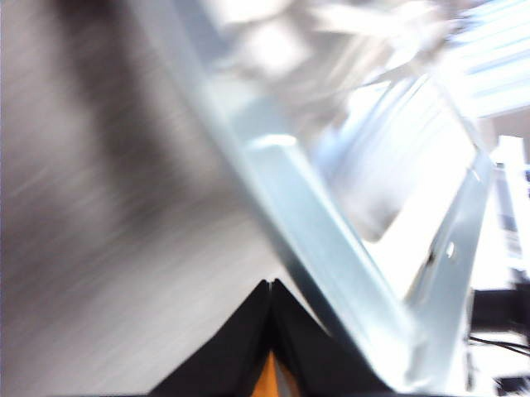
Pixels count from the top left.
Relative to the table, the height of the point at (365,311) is 5.1 centimeters.
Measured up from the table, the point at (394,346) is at 5.5 centimeters.
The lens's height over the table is 13.3 centimeters.
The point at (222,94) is 1.7 centimeters above the table.
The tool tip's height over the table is 5.7 centimeters.
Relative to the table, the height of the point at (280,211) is 3.4 centimeters.
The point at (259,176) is 2.9 centimeters above the table.
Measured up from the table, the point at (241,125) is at 2.2 centimeters.
